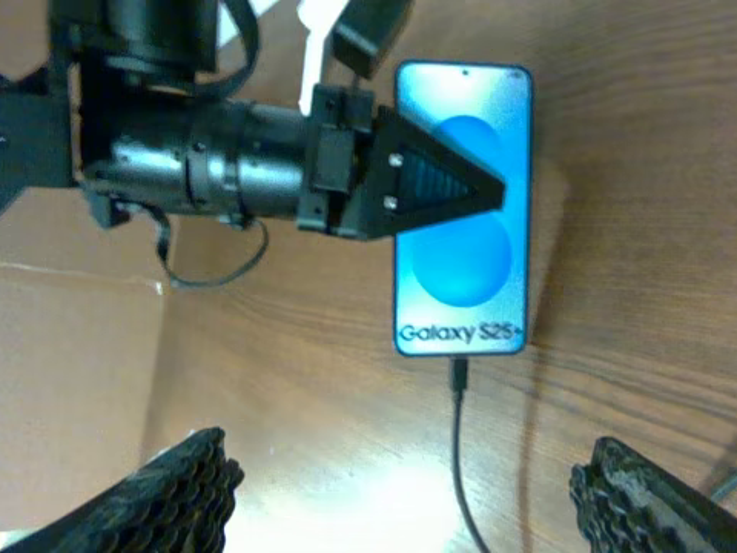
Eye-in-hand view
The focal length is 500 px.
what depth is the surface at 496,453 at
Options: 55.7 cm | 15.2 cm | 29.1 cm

29.1 cm

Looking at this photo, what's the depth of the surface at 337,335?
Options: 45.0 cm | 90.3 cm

45.0 cm

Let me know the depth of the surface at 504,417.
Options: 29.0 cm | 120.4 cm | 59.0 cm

29.0 cm

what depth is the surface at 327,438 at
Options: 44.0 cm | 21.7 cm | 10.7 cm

44.0 cm

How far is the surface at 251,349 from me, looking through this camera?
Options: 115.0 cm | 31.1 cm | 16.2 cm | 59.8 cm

59.8 cm

